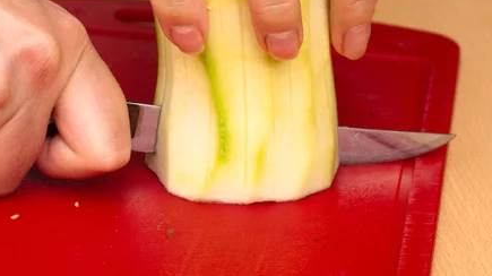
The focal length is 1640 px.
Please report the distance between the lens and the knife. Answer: 60.2 centimetres
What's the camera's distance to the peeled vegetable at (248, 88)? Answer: 57.5 centimetres
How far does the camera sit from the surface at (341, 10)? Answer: 57.3 centimetres
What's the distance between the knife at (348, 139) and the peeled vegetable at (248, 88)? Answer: 5.1 centimetres
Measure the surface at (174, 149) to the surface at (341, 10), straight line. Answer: 7.7 centimetres
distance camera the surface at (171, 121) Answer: 58.6 centimetres
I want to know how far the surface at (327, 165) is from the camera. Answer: 58.6 centimetres
